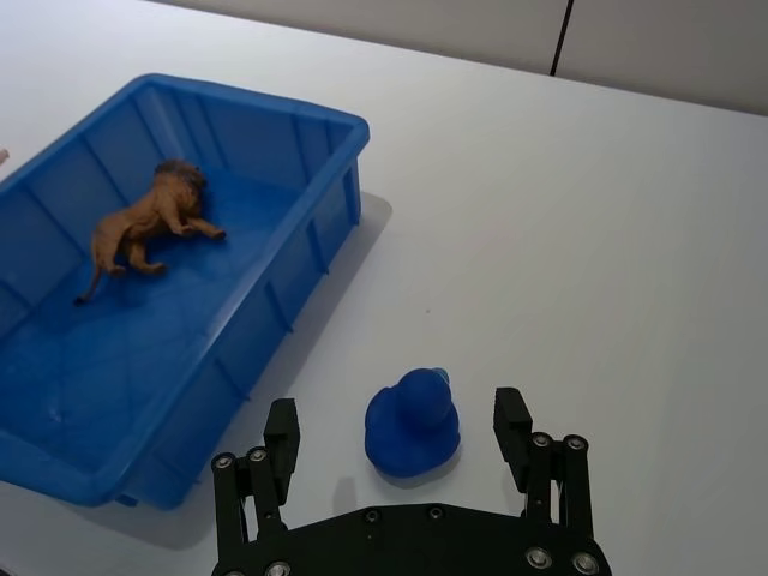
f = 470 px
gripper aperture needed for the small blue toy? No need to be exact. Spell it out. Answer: forty-three millimetres
